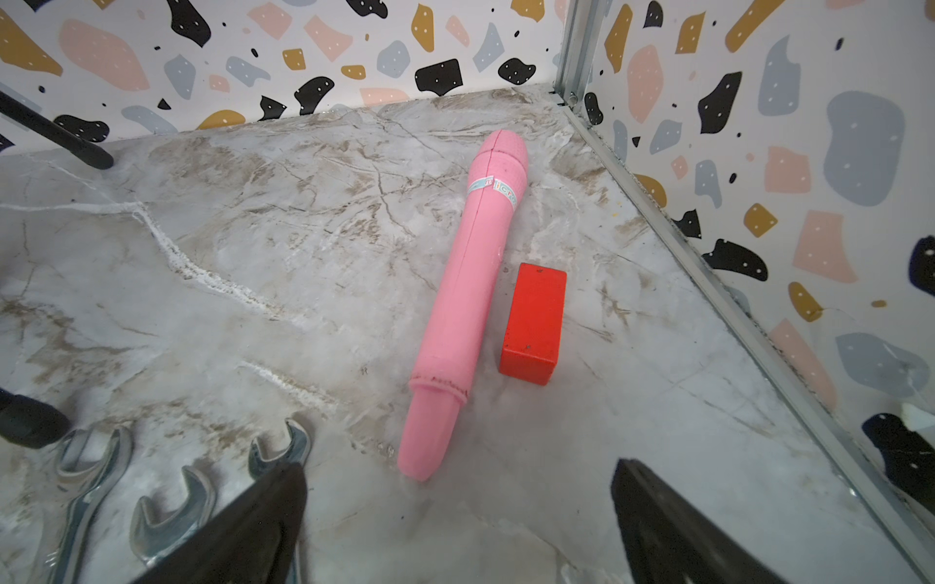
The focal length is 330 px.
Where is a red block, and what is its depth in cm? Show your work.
Position in the image: (533, 327)
Edge pixels: (524, 380), (548, 268)
Span in the image = √((548 - 524)² + (380 - 268)²) = 115 px
True span ≈ 6.2 cm
Distance from the camera = focal length × true span / span in the image = 330 × 6.2 / 115 = 17.8 cm
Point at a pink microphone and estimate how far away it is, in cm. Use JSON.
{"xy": [446, 361], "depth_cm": 16.3}
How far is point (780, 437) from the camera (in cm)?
16.9
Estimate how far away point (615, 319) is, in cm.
21.0
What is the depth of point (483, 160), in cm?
23.9
